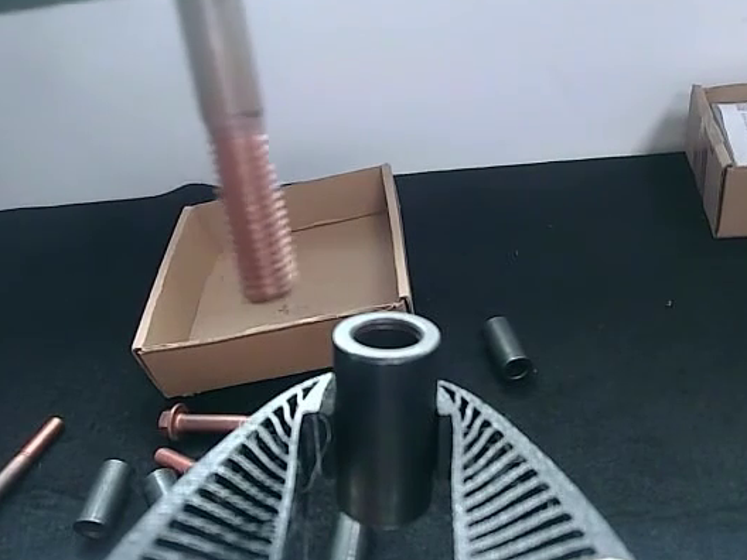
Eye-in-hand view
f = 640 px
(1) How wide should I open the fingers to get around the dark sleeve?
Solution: 20 mm
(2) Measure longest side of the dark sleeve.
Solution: 42 mm
